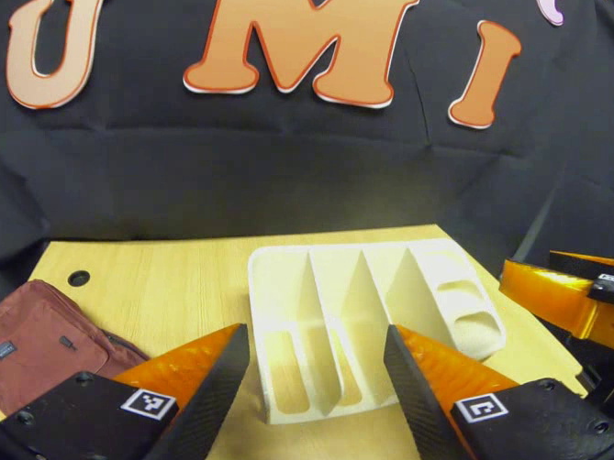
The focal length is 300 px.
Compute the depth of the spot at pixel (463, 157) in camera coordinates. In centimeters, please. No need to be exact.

62 centimeters

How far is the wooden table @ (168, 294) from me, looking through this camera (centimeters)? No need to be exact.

52 centimeters

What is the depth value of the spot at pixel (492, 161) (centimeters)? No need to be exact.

65 centimeters

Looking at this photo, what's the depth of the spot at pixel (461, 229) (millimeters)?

851 millimeters

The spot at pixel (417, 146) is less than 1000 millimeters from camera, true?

yes

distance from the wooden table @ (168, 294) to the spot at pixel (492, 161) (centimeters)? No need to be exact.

85 centimeters

